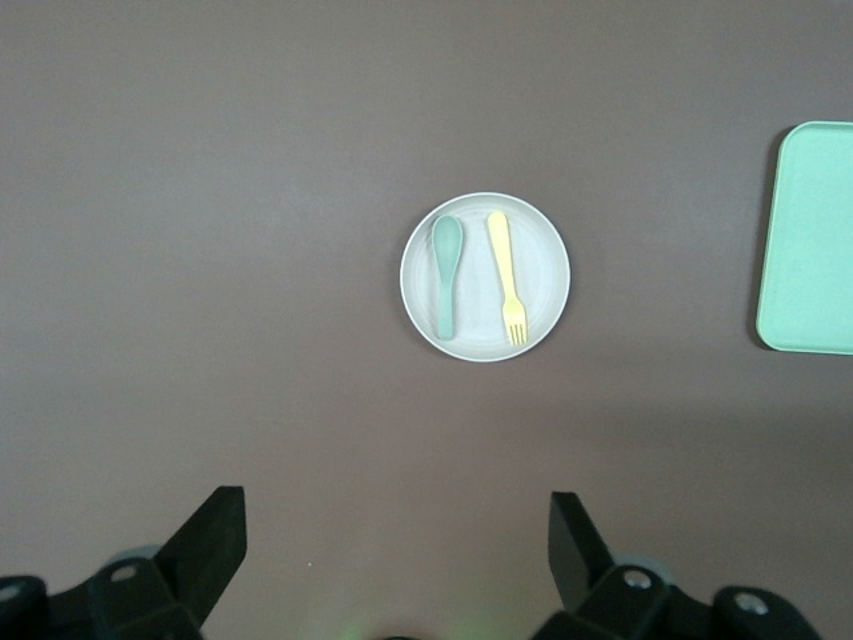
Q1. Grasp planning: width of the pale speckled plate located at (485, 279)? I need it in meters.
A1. About 0.204 meters, judging by the image.

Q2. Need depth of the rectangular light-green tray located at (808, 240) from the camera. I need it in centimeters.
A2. It's 60.2 centimeters away.

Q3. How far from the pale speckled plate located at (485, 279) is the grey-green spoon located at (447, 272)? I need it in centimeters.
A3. It comes to 4.8 centimeters.

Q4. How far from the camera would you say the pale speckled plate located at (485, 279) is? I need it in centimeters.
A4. Its depth is about 63.1 centimeters.

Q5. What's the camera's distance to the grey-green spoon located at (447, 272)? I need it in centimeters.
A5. About 62.4 centimeters.

